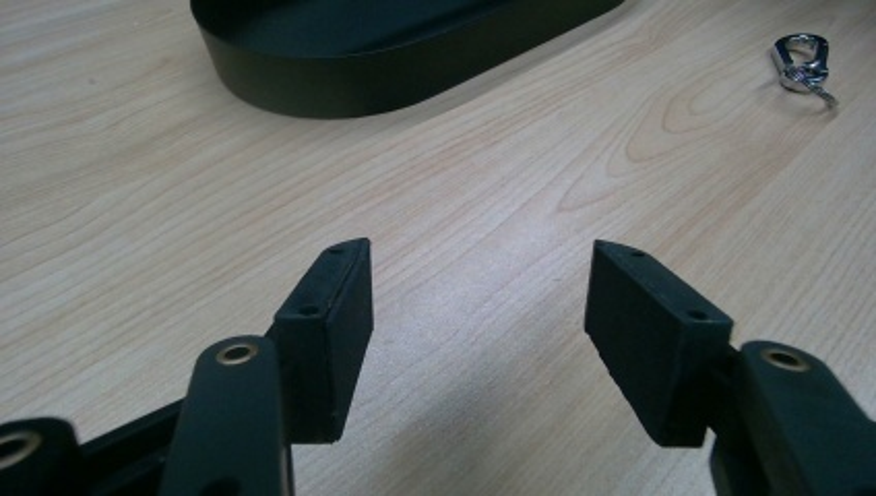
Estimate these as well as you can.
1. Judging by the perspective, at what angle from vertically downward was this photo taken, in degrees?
approximately 38°
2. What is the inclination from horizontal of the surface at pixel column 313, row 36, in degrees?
approximately 1°
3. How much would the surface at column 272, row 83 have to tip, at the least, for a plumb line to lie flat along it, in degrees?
approximately 4°
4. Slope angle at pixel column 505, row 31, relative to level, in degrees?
approximately 86°
